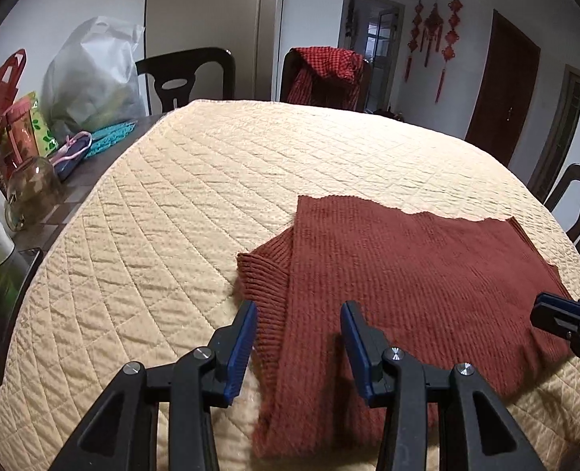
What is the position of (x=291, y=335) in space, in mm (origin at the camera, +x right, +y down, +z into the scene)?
(1, 54, 126)

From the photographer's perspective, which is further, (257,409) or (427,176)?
(427,176)

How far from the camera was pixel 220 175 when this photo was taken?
281 millimetres

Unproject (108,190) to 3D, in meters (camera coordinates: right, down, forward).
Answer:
(-0.236, -0.061, 0.252)

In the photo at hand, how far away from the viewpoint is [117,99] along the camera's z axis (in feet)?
1.552

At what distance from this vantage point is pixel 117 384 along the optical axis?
5.4 centimetres

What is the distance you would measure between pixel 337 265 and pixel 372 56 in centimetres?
412.6

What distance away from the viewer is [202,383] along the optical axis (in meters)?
0.065

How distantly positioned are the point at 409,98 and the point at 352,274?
3.427m

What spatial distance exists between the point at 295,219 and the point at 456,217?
8.31 inches

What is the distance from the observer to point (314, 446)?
0.081 meters

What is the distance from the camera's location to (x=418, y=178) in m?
0.320

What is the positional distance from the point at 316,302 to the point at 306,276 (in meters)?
0.021

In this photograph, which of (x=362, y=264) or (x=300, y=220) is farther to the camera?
(x=300, y=220)

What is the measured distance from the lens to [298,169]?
11.94 inches

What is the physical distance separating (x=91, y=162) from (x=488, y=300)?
0.604m

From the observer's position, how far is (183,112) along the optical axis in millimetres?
494

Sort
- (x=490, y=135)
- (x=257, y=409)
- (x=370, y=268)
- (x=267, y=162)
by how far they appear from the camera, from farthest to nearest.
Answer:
(x=490, y=135) > (x=267, y=162) > (x=370, y=268) > (x=257, y=409)

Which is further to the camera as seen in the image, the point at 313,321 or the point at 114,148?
the point at 114,148

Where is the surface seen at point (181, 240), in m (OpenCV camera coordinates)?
(-0.093, 0.004, 0.198)

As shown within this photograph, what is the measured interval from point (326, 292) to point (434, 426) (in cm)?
11.1

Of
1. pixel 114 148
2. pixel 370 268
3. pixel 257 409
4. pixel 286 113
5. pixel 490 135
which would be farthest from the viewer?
pixel 490 135

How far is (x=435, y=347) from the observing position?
0.117 m
